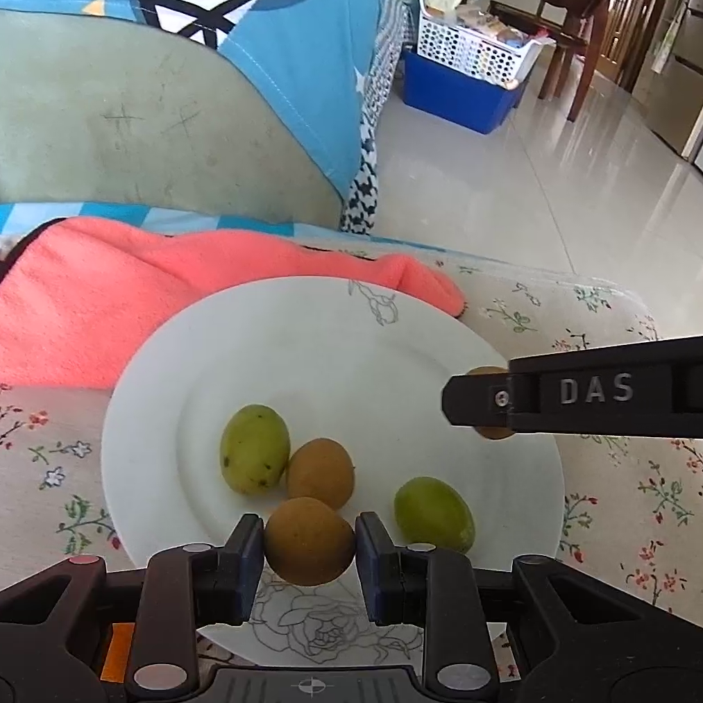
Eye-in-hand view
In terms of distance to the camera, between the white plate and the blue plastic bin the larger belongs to the blue plastic bin.
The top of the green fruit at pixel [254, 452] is thirty-two millimetres above the table.
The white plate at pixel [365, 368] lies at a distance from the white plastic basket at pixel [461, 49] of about one thousand five hundred eighty-eight millimetres.
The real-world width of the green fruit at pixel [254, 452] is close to twenty-seven millimetres.
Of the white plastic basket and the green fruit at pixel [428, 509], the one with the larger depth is the white plastic basket.
